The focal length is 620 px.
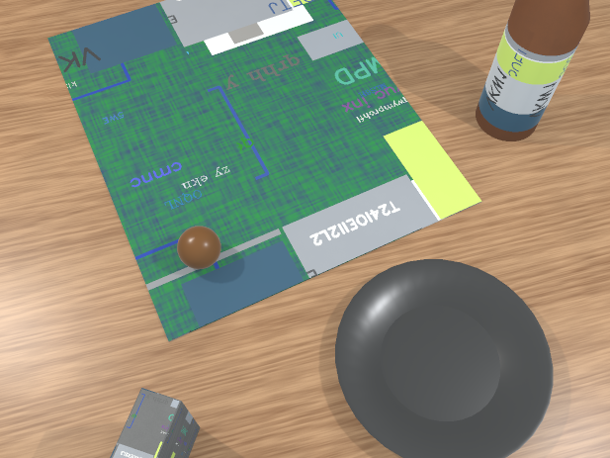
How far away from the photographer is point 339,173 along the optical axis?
576 millimetres

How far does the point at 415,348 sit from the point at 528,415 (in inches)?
3.74

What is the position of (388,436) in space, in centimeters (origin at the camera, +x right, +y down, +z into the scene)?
(6.0, 15.0, 44.6)

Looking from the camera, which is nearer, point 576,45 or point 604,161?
point 576,45

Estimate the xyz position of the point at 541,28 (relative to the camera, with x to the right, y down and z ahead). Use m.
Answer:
(0.184, -0.157, 0.482)

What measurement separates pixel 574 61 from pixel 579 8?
191 millimetres

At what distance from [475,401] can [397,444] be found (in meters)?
0.072

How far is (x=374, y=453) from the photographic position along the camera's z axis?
45.5 centimetres

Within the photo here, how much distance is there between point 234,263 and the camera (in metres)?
0.530

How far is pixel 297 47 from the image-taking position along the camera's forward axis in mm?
656

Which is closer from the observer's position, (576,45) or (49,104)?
(576,45)

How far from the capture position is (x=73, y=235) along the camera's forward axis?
54.6 centimetres

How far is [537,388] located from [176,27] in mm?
507

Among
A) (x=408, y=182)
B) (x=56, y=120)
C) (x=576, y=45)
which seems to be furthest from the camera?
(x=56, y=120)

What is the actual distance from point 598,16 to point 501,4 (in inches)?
4.17

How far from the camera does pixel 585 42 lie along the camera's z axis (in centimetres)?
66.2

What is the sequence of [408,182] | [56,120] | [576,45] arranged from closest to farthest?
[576,45] < [408,182] < [56,120]

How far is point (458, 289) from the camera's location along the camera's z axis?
508mm

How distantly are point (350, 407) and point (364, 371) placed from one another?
0.103 ft

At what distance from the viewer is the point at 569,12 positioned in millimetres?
471

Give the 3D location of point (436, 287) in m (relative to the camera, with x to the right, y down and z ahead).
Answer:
(0.109, 0.048, 0.509)

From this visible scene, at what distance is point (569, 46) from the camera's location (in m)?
0.495
